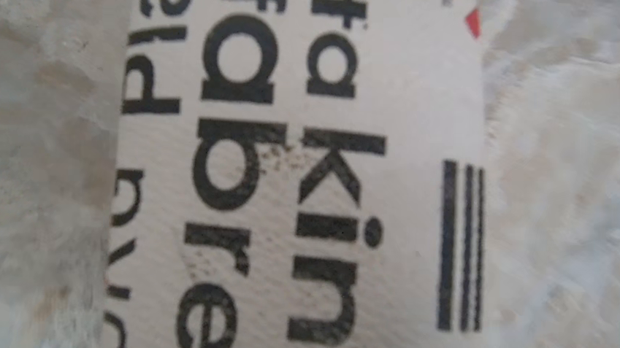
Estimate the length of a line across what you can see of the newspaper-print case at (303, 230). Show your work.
Physical span ≈ 5.1 cm
Edge pixels: (109, 230), (483, 230)
Apparent span = 483 − 109 = 374 px
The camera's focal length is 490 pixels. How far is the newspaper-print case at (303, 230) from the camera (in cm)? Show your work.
Depth = focal length × physical span / apparent span = 490 × 5.1 / 374 = 6.7 cm
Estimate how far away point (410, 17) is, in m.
0.069
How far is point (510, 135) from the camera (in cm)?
16.9
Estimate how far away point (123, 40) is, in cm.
14.2
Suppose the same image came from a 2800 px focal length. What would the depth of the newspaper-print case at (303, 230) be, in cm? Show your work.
Depth = focal length × physical span / apparent span = 2800 × 5.1 / 374 = 38.2 cm
